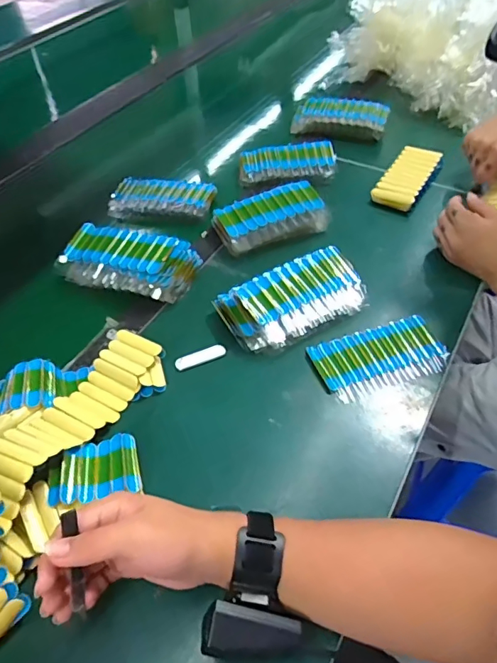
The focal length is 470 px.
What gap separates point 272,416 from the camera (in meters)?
0.52

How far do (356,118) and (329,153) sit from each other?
0.11 m

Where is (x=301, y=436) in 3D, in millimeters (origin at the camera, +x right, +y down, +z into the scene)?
(56, 112, 503)

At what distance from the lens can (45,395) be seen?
1.647ft

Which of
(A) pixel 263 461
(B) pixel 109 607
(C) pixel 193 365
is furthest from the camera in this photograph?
(C) pixel 193 365

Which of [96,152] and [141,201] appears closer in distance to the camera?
[141,201]

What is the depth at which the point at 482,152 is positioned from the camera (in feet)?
2.37

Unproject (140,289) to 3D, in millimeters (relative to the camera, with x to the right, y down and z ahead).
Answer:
(-137, -53, 597)

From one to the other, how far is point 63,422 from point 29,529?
10.6 cm

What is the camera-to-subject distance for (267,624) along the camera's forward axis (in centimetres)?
34.3

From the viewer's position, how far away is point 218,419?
52.4 cm

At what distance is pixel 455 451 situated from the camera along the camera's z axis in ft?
2.63

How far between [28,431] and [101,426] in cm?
6.9

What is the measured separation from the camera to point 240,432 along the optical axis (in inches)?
20.19

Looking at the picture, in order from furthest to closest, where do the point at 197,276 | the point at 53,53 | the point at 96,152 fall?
the point at 53,53 → the point at 96,152 → the point at 197,276

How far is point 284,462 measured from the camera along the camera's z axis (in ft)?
1.61

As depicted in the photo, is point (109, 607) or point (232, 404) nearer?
point (109, 607)

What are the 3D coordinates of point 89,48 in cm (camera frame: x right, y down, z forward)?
(-65.3, -116.4, 194.4)

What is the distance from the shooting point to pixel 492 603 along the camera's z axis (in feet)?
1.08

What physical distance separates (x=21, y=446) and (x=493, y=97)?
3.016 feet

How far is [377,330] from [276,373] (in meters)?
0.14

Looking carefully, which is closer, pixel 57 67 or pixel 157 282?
pixel 157 282

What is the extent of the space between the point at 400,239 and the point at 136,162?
1.59 m
